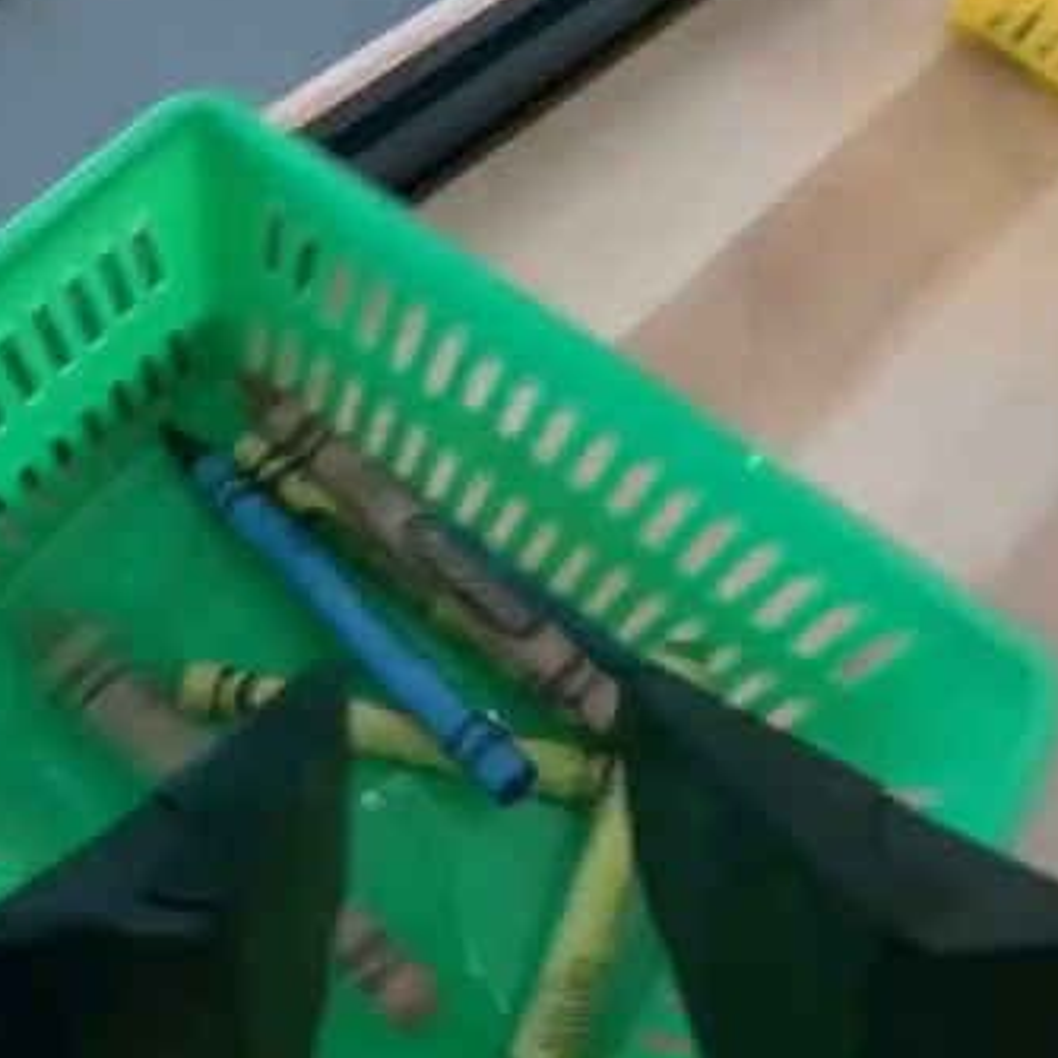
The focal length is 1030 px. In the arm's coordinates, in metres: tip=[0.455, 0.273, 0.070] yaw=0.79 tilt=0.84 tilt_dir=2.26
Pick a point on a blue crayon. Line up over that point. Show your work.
Blue crayon: at (473, 739)
Going straight down, the gripper lands at: (417, 828)
Offset right in the picture ≈ 0.007 m
Offset up in the picture ≈ 0.011 m
Picture right, in the arm's axes = (cos(yaw), sin(yaw)) = (cos(0.79), sin(0.79)) = (0.704, 0.710)
Picture up, in the arm's axes = (-sin(yaw), cos(yaw)) = (-0.710, 0.704)
Move = offset right × picture right + offset up × picture up = 0.007 × (0.704, 0.710) + 0.011 × (-0.710, 0.704) = (-0.003, 0.013) m
Target = tip + move = (0.455, 0.273) + (-0.003, 0.013) = (0.452, 0.286) m
Distance to move = √((-0.003)² + 0.013²) = 0.013 m
Already lined up (within 0.02 m)? 0.013 < 0.02, so yes
